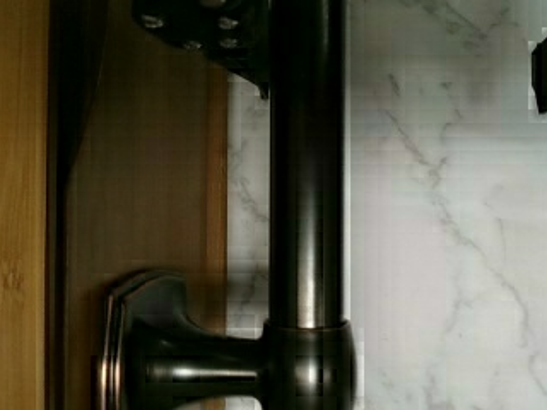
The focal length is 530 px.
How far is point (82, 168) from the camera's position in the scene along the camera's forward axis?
0.13 m

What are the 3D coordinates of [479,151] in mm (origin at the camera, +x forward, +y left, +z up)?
(214, -85, 22)

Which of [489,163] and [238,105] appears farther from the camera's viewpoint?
[238,105]

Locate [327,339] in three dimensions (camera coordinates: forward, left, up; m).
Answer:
(0.142, -0.015, -0.036)

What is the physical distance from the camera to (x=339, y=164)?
146 millimetres

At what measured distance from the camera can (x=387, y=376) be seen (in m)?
0.22

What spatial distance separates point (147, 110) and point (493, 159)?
13.8 cm

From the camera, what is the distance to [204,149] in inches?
8.29

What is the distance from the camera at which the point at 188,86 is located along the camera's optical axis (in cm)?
19.5

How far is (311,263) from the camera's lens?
14.3 centimetres

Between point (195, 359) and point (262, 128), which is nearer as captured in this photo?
point (195, 359)

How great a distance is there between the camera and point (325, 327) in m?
0.14

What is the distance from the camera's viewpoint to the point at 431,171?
0.716 feet

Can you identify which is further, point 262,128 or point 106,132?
point 262,128

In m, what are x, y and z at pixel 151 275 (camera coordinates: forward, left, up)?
(0.159, 0.036, -0.021)

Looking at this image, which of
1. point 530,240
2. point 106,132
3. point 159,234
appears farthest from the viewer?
point 530,240

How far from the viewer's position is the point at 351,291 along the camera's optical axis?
0.738 ft

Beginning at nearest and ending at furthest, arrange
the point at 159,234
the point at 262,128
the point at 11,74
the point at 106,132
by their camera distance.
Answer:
the point at 11,74
the point at 106,132
the point at 159,234
the point at 262,128

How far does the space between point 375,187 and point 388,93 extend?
0.133ft

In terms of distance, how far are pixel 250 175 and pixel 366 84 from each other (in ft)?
0.21

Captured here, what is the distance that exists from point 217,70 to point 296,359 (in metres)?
0.13

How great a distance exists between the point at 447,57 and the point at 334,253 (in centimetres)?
11.9
